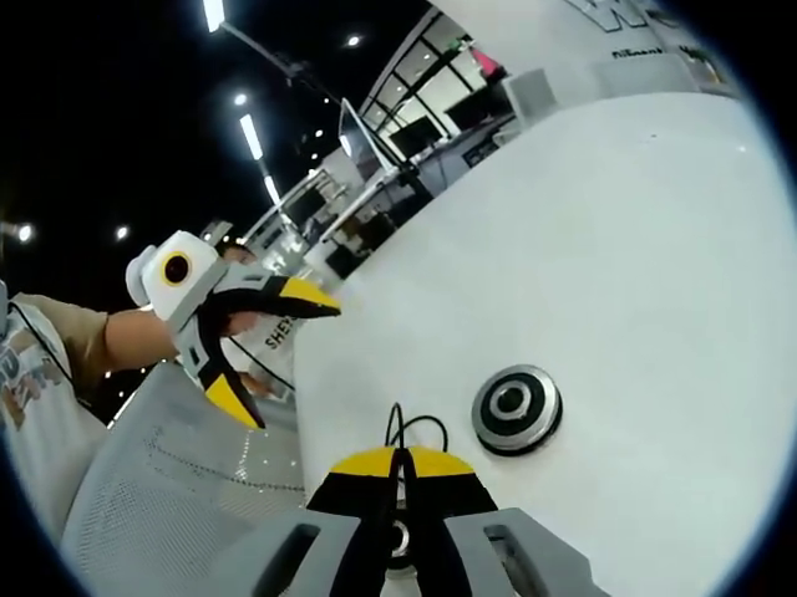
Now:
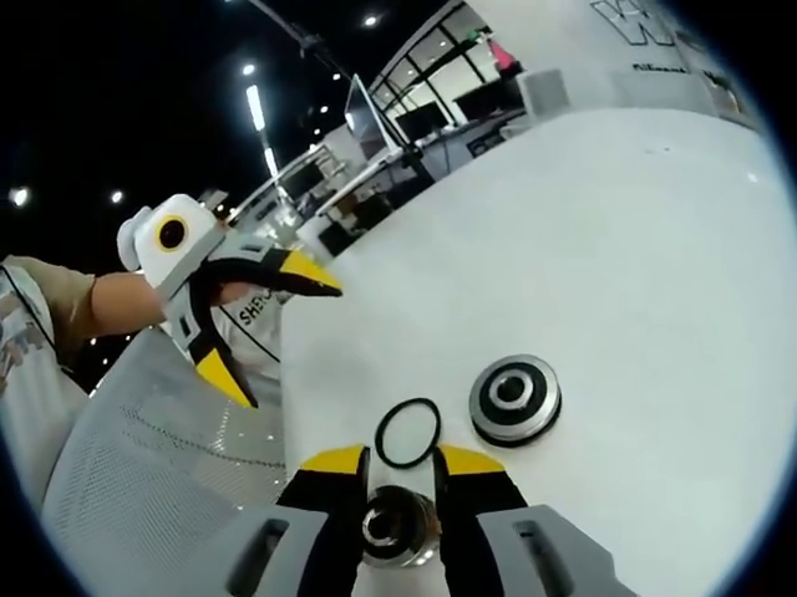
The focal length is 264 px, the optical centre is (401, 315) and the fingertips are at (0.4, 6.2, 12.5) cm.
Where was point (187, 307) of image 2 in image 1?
[196, 338]
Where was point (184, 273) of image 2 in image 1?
[192, 305]
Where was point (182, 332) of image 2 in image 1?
[192, 361]
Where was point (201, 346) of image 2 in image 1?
[209, 373]
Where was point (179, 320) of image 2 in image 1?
[189, 350]
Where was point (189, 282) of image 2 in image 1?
[197, 314]
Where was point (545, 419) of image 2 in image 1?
[546, 426]
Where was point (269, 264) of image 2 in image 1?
[269, 291]
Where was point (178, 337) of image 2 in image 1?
[189, 366]
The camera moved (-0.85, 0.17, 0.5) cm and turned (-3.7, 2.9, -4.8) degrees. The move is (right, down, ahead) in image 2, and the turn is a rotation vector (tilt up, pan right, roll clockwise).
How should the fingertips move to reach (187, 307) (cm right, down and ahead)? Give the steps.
Same point in image 1: (196, 338)
Lens distortion: too large to triangulate
Depth ≈ 15.1 cm
Right of the camera ≈ -16.2 cm
Down from the camera ≈ -0.6 cm
From the fingertips = (right, down, depth) - fingertips = (-16.2, -0.6, 15.1) - (0.4, 6.2, 12.5) = (-16.6, -6.8, 2.6) cm
Would closing now pinch that exact spot? no
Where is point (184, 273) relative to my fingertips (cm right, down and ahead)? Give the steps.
Same point in image 1: (192, 305)
Lens distortion: too large to triangulate
Depth ≈ 15.9 cm
Right of the camera ≈ -17.7 cm
Down from the camera ≈ -3.5 cm
From the fingertips = (right, down, depth) - fingertips = (-17.7, -3.5, 15.9) - (0.4, 6.2, 12.5) = (-18.1, -9.7, 3.4) cm
Would closing now pinch that exact spot? no
